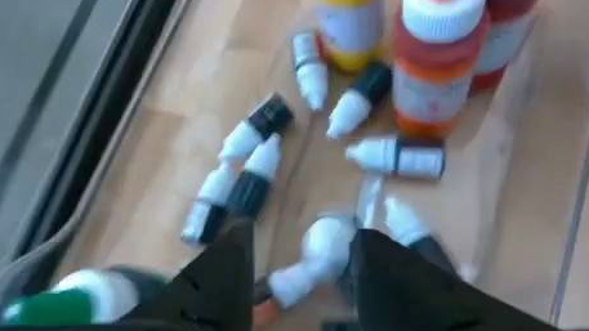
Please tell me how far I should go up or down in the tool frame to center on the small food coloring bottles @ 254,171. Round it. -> The gripper should go 3 centimeters down.
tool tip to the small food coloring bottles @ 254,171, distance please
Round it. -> My estimate: 14 centimeters.
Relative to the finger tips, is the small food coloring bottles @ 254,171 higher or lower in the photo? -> In the photo, the small food coloring bottles @ 254,171 appears higher than the finger tips.
